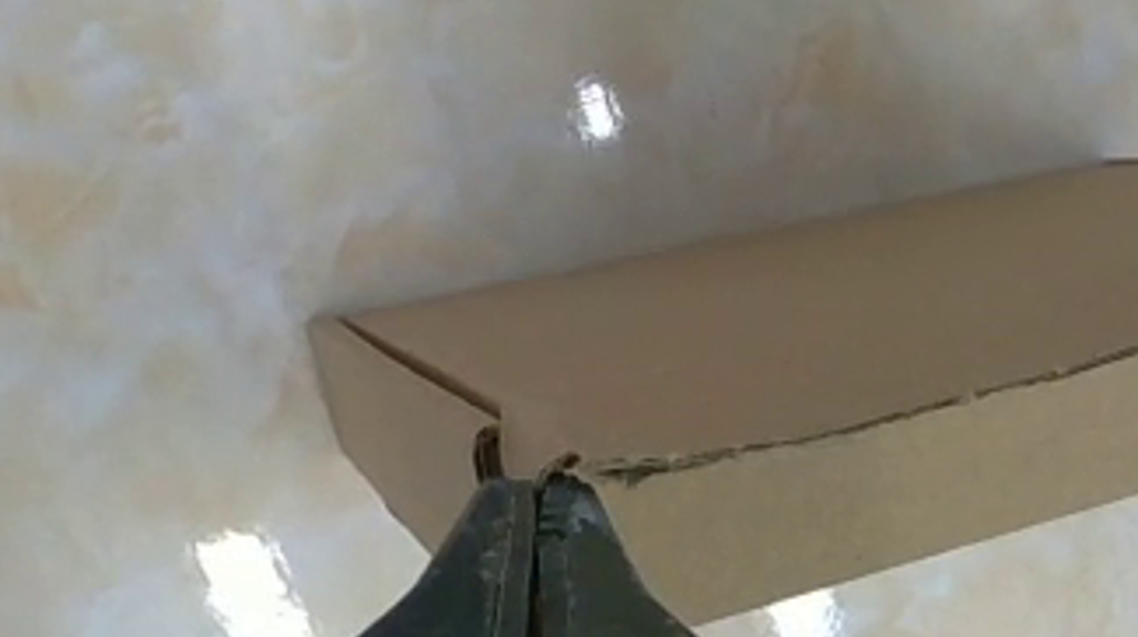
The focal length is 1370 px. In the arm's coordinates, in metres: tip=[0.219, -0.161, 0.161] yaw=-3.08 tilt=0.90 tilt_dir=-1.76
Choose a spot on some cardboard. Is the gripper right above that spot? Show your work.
Cardboard: at (828, 404)
Where the gripper would land: (397, 451)
Error right in the picture: about 0.036 m
Error up in the picture: about 0.012 m
Picture right, in the arm's axes = (cos(yaw), sin(yaw)) = (cos(-3.08), sin(-3.08)) = (-0.998, -0.062)
Picture up, in the arm's axes = (-sin(yaw), cos(yaw)) = (0.062, -0.998)
Move = error right * picture right + error up * picture up = 0.036 * (-0.998, -0.062) + 0.012 * (0.062, -0.998) = (-0.035, -0.014) m
Target = tip + move = (0.219, -0.161) + (-0.035, -0.014) = (0.184, -0.175) m
Distance to move = sqrt((-0.035)^2 + (-0.014)^2) = 0.038 m
Lined up (within 0.02 m)? 0.038 >= 0.02, so no
